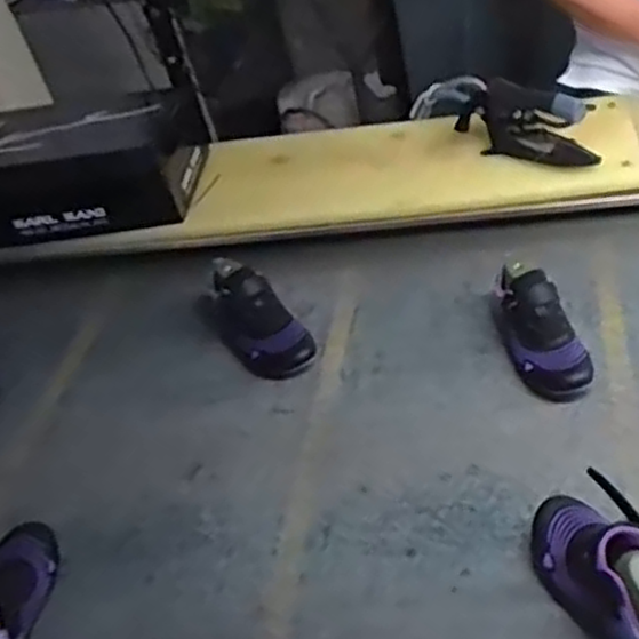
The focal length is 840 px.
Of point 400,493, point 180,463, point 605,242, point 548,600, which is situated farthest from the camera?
point 605,242

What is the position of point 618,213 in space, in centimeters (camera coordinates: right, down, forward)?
(42.0, -15.0, 113.4)

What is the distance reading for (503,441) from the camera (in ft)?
2.852

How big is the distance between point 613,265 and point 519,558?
0.447m

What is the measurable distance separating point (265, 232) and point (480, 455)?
552 millimetres

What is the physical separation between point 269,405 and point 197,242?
36.6cm

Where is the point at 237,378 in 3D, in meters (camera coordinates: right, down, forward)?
(-0.094, 0.071, 1.051)

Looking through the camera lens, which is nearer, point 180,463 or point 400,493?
point 400,493

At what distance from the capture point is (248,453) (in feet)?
3.168

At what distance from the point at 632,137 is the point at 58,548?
905mm

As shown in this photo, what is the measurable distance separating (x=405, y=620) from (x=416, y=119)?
0.868 metres

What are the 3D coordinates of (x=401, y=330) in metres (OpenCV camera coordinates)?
(0.105, 0.014, 1.051)

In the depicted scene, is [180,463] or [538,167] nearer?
[180,463]

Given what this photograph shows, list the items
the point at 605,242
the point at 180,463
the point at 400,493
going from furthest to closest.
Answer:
the point at 605,242
the point at 180,463
the point at 400,493

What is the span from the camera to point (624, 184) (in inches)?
44.23

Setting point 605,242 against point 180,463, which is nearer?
point 180,463

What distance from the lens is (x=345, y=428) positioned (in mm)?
955

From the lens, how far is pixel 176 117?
1470mm

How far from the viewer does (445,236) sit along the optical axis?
116.7 centimetres

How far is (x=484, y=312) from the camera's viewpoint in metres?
1.029

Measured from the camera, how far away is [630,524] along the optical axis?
0.660 m

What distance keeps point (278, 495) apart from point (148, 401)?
8.97 inches

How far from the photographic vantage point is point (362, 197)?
1.261m
